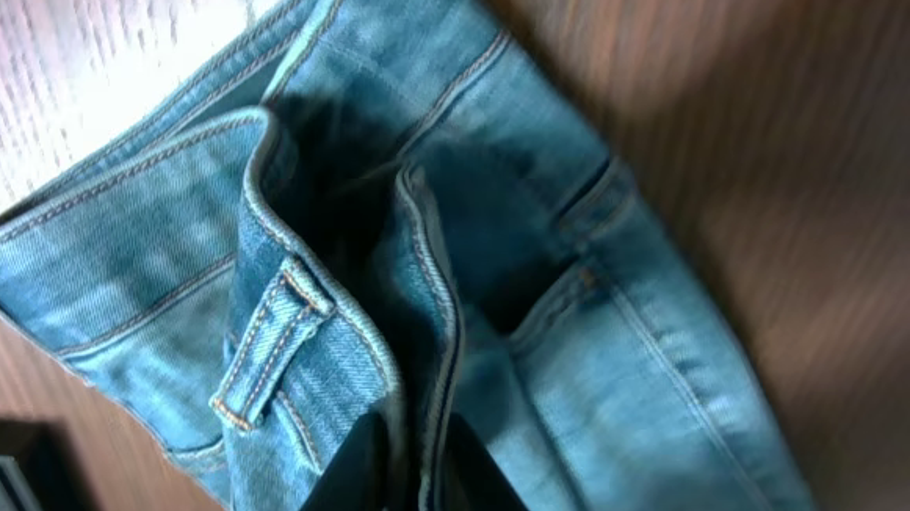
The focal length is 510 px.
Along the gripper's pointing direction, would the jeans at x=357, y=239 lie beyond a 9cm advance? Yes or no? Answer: No.
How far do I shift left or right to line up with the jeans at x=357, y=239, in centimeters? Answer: 1.5cm to the left.
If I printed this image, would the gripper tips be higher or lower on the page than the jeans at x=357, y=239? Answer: Lower.
